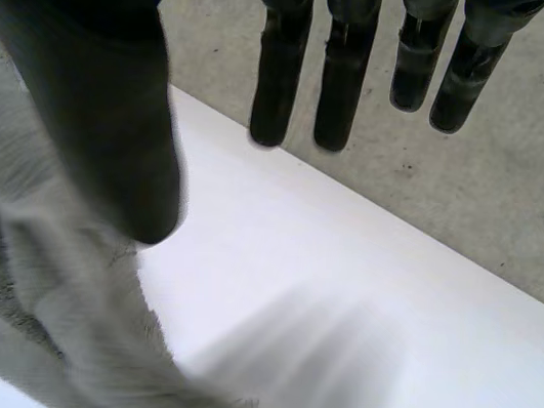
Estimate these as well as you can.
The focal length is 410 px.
> From the camera, how far is the spot at [253, 82]? Round it.
Roughly 74 cm.
> depth from camera for the spot at [424, 153]
Round it.
Roughly 60 cm.
> Depth reading at the spot at [346, 189]? Round it.
Roughly 65 cm.
> I'd like to know the distance between the spot at [451, 273] and the spot at [346, 189]. Round it.
Roughly 21 cm.
